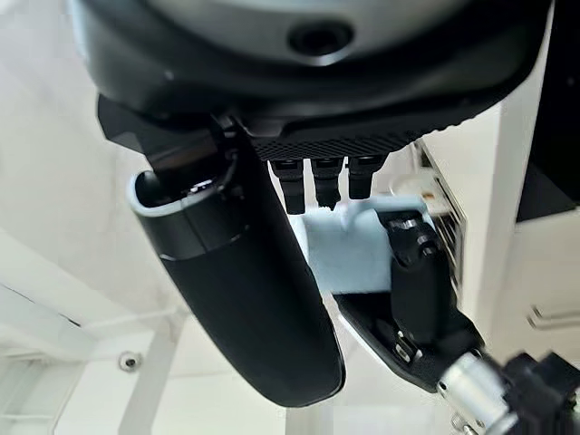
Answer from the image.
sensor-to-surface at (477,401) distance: 19.9 cm
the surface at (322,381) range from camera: 9.3 cm
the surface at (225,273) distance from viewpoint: 7.0 cm
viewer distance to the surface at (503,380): 20.1 cm
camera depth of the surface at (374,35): 4.3 cm
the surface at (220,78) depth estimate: 4.7 cm
